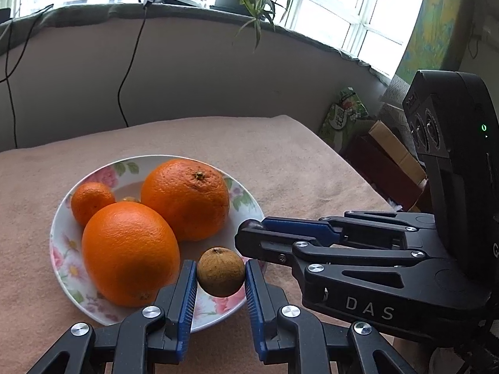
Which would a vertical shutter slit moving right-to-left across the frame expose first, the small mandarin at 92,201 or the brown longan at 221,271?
the brown longan
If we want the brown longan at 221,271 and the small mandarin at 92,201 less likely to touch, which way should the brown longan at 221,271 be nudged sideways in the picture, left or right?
right
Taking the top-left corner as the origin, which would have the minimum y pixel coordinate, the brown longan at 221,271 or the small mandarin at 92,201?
the small mandarin
